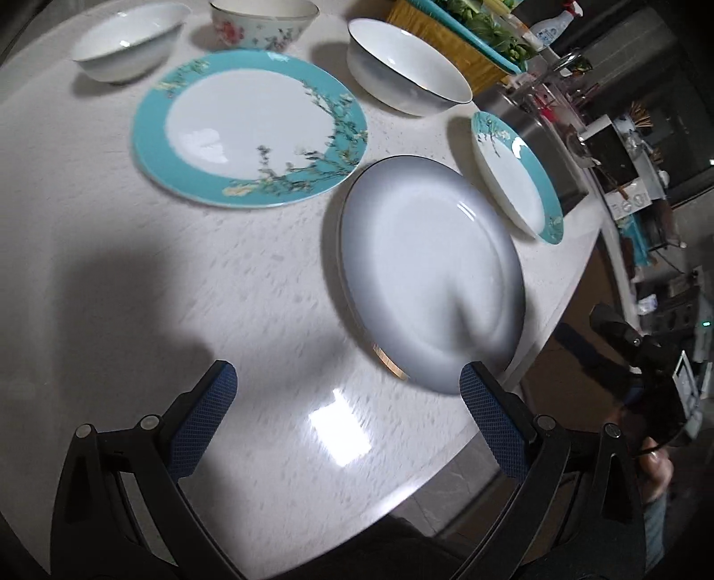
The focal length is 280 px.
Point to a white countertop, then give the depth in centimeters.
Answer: (134, 267), 17 cm
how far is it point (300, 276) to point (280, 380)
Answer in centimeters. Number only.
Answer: 8
